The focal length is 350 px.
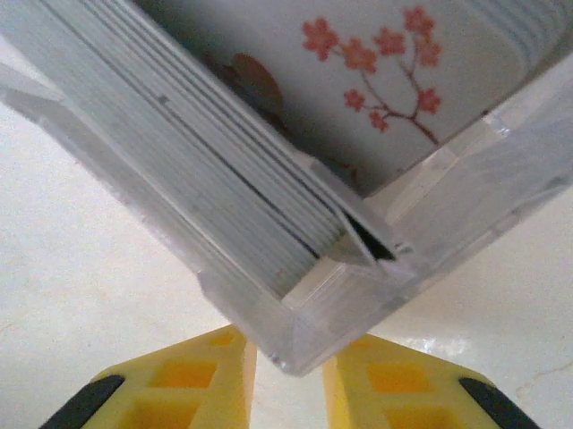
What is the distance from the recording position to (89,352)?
0.142 m

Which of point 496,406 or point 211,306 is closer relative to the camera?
point 496,406

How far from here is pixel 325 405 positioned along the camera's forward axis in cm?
11.8

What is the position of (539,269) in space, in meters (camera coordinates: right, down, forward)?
(0.067, 0.014, 0.091)

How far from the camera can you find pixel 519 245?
91 millimetres

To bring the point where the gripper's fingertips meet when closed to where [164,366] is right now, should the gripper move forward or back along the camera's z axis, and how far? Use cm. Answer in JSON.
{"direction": "back", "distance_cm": 2.4}

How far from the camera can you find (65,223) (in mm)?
131

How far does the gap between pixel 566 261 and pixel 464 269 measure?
0.95 inches

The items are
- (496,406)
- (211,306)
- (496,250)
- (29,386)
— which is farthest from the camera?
(29,386)

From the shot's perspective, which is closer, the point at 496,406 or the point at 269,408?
the point at 496,406

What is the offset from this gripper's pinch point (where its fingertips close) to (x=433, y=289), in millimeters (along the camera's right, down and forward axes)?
(41, -12, 6)

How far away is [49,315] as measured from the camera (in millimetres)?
143

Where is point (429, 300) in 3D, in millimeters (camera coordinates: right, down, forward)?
(42, 25, 101)

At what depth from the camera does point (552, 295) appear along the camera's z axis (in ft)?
0.301

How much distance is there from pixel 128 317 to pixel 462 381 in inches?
4.53

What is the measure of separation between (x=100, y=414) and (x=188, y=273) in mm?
68

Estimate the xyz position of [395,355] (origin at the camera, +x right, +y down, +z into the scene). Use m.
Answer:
(0.023, 0.029, 0.073)

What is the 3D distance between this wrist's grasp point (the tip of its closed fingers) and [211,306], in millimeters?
38

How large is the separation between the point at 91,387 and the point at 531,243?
105 mm

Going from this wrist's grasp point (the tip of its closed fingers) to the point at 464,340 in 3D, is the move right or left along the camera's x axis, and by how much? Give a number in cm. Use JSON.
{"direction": "right", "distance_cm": 5.0}

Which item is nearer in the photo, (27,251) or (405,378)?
(405,378)

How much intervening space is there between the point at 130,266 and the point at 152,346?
32 mm

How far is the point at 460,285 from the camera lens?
9.8cm

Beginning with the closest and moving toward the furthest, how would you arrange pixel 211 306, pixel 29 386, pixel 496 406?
pixel 496 406
pixel 211 306
pixel 29 386

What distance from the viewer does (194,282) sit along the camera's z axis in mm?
121

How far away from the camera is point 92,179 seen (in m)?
0.123

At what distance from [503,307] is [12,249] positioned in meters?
0.177
